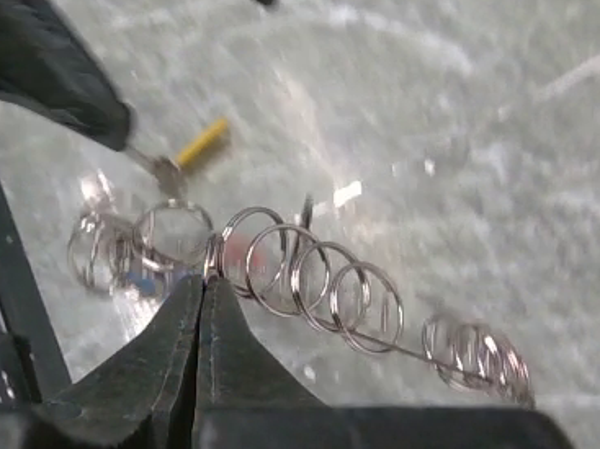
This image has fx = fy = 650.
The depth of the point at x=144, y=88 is 17.1 in.
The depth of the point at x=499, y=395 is 14.2 in.
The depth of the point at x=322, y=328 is 14.9 in.
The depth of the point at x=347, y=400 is 14.5 in.
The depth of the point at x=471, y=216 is 15.3 in.
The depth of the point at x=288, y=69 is 16.8 in.
